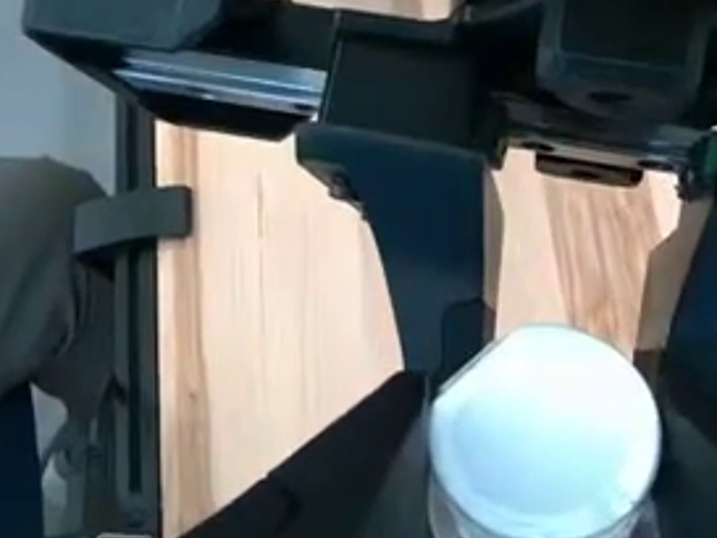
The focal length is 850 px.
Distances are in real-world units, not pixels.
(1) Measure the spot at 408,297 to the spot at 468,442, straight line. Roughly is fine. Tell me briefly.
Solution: Somewhere around 0.04 m.
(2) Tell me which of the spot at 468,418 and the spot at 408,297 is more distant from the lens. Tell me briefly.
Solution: The spot at 408,297 is farther.
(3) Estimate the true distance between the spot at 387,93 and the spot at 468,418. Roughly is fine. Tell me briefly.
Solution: That's roughly 0.05 m.
